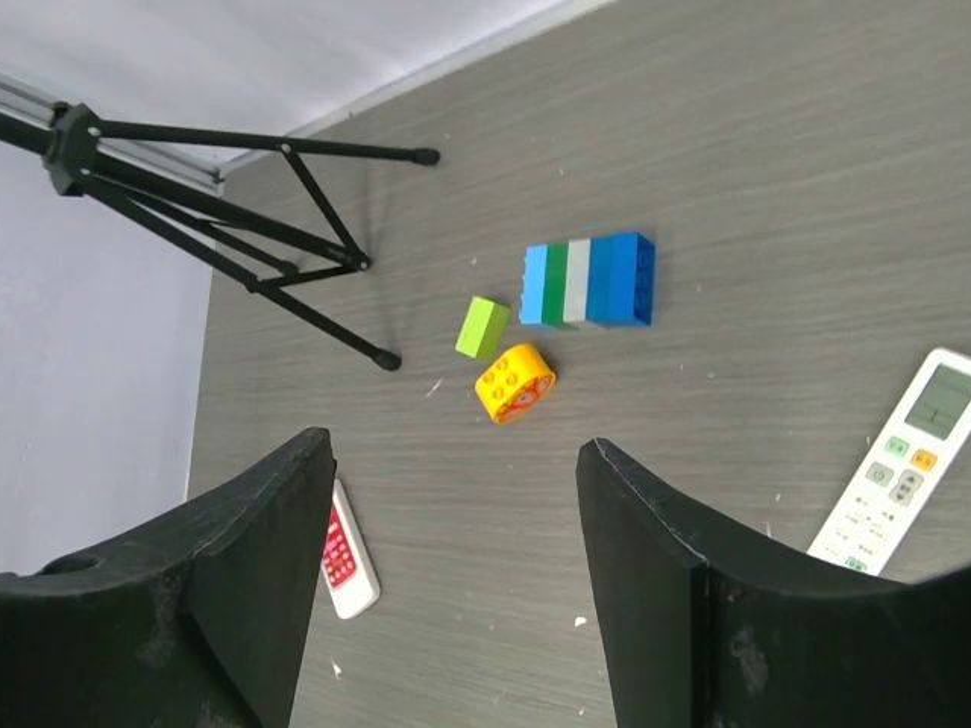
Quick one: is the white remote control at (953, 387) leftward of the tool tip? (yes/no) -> no
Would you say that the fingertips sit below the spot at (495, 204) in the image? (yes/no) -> yes
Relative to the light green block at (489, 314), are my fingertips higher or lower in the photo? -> lower
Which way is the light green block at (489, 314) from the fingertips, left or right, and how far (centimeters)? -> 2.0 cm right
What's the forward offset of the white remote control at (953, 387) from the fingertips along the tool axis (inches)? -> 5.3 in
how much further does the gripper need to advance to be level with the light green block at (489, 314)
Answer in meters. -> 0.308 m
